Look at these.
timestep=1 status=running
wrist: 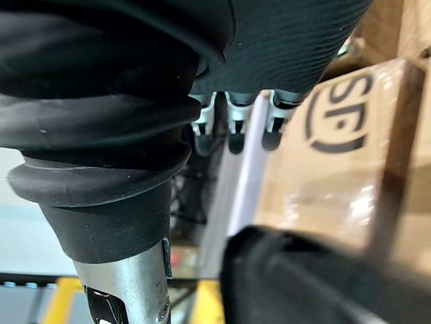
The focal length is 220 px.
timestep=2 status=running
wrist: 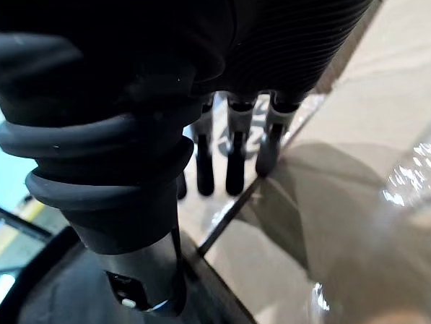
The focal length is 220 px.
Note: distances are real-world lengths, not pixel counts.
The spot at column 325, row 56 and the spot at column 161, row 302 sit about 13.2 centimetres from each other.
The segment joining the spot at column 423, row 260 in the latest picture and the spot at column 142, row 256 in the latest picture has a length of 14.0 centimetres.
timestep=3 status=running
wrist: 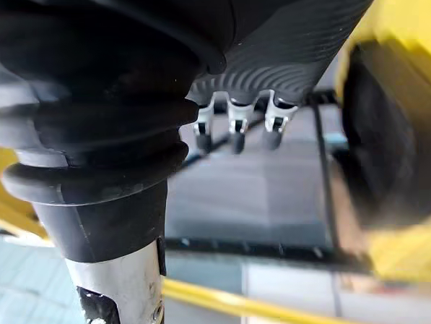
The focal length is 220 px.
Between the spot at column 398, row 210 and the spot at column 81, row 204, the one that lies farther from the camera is the spot at column 398, row 210.
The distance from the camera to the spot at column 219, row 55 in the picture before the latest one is 6.2 centimetres.
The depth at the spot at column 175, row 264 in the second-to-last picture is 10.3 centimetres.
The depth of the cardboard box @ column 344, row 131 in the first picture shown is 19.3 centimetres.
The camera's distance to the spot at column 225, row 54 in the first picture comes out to 6.9 centimetres.
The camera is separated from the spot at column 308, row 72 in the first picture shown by 9.1 centimetres.
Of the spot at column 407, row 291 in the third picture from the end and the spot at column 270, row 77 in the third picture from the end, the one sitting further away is the spot at column 407, row 291 in the third picture from the end.
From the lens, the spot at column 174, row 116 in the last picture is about 6.7 centimetres away.
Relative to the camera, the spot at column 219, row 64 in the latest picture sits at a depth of 6.9 centimetres.
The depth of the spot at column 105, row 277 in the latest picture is 8.4 centimetres.
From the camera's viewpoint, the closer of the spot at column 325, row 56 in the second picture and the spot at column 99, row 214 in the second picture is the spot at column 99, row 214 in the second picture.
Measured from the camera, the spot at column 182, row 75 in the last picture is 6.4 centimetres away.
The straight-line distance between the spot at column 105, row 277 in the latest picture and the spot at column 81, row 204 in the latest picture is 4.2 centimetres.
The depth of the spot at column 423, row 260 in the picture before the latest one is 11.3 centimetres.
